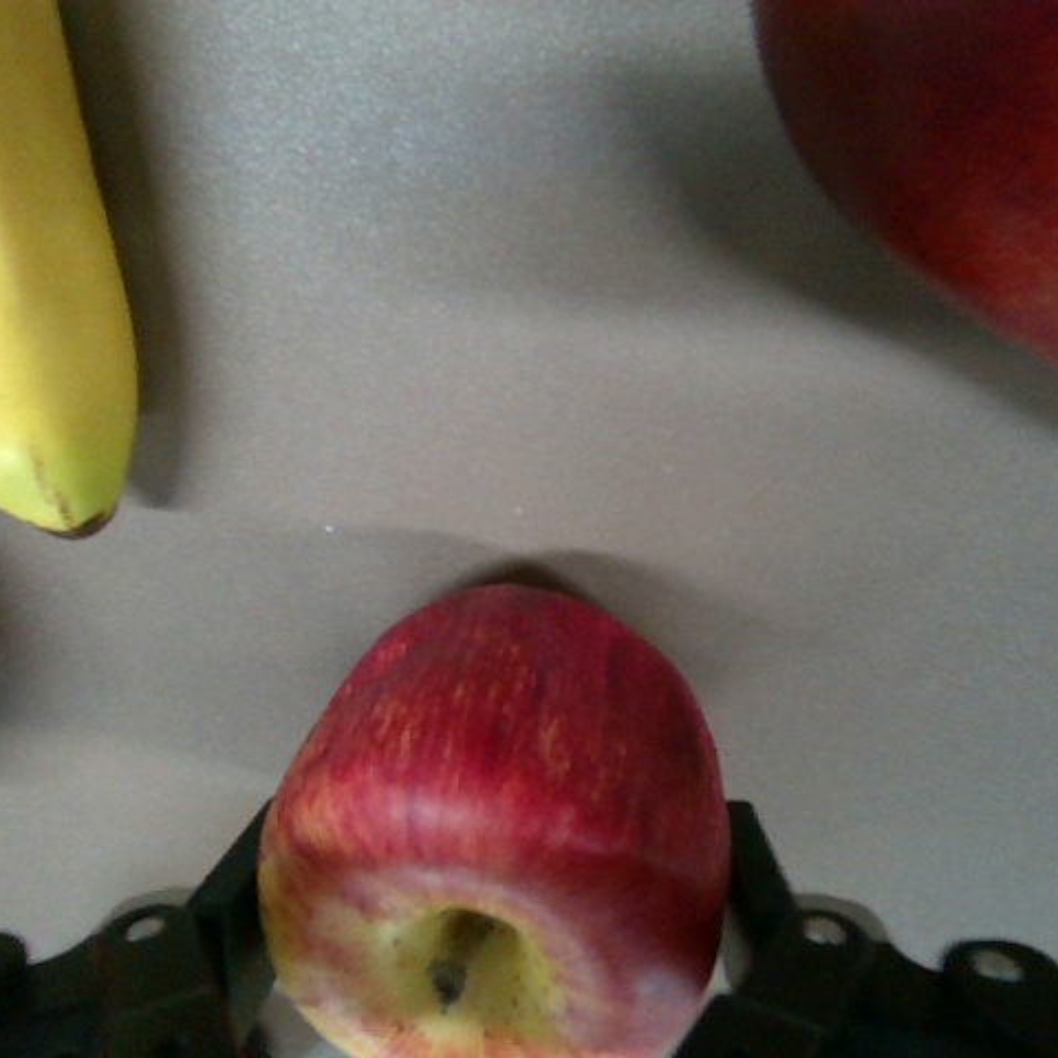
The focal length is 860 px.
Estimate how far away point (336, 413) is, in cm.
15.1
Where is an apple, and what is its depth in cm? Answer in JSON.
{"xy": [494, 869], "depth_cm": 10.8}
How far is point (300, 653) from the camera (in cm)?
17.3
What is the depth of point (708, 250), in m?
0.133
